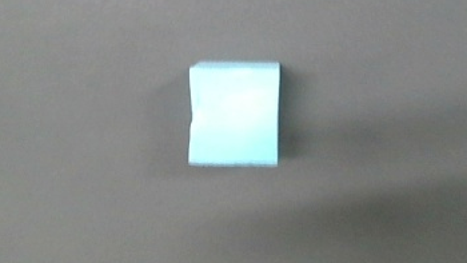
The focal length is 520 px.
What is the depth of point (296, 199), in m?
0.403
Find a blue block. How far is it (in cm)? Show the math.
Position in the image: (234, 95)
Opposite edges: (192, 113), (278, 113)
Span in pixels = 278 - 192 = 86 px
True span ≈ 5.5 cm
Depth = focal length * true span / span in pixels = 520 * 5.5 / 86 = 33.3 cm
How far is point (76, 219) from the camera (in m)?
0.412
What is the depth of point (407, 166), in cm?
39.6
